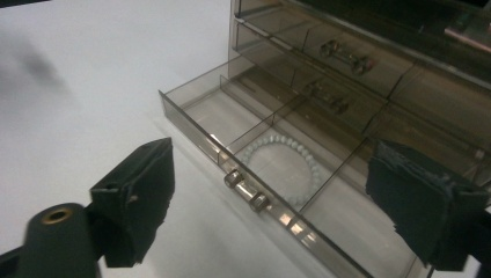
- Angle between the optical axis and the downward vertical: 41°
